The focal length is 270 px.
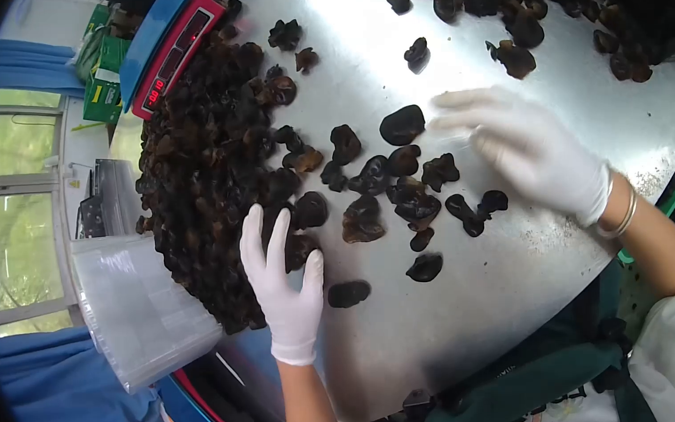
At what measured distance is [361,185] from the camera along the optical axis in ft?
0.97

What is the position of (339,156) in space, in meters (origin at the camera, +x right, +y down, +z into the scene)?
(0.002, -0.063, 0.312)

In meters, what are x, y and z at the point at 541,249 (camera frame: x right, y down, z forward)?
(0.210, 0.041, 0.224)

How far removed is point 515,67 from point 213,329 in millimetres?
602

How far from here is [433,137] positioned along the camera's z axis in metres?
0.27

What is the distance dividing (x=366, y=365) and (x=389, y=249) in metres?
0.17

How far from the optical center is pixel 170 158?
1.187 feet

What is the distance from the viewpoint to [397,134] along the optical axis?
0.28 m

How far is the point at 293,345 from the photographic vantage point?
0.28m

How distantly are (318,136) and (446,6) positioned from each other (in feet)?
0.78

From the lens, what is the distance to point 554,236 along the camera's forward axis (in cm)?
21.7

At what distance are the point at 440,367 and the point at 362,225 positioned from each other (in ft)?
0.68

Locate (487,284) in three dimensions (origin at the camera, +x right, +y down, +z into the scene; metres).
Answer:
(0.158, 0.080, 0.254)

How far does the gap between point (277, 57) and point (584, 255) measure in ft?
1.61

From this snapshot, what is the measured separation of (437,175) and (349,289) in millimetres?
165

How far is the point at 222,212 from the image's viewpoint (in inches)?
14.02

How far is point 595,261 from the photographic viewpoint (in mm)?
193

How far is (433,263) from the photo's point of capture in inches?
10.71
